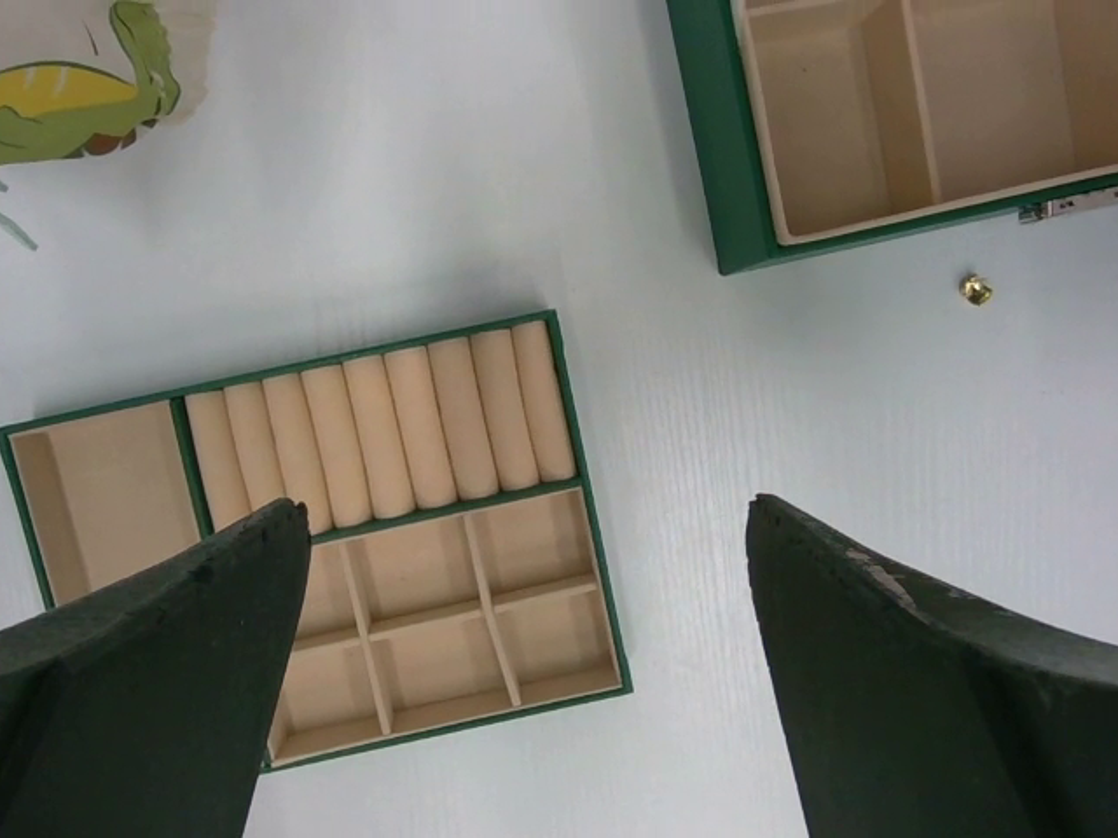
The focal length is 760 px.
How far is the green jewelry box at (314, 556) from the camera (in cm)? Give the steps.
Physical size ~ 15.4 cm
Edge pixels: (274, 367), (356, 751)
Size in pixels = sqrt((356 - 274)**2 + (751 - 367)**2) = 393 px
Distance from the camera = focal length * physical size / size in pixels = 760 * 15.4 / 393 = 29.8 cm
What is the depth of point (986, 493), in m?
0.32
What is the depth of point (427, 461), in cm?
29.0
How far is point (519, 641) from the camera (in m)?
0.31
